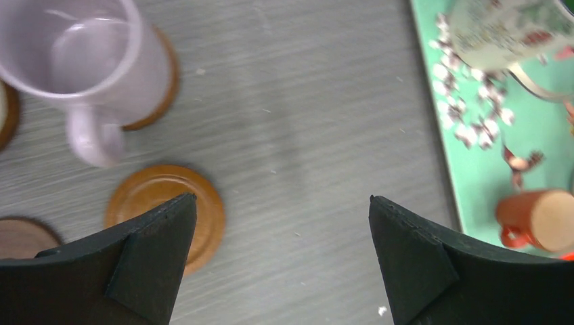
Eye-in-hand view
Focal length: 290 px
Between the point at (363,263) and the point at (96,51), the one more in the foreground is the point at (96,51).
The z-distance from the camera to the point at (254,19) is 299 mm.
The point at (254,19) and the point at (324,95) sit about 106 mm from each other.
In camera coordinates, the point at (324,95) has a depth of 312 mm.
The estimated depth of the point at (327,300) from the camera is 313 mm.
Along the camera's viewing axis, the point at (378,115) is 322 mm out.
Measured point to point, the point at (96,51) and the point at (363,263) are 322 mm apart.
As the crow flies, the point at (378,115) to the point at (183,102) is 206 mm.
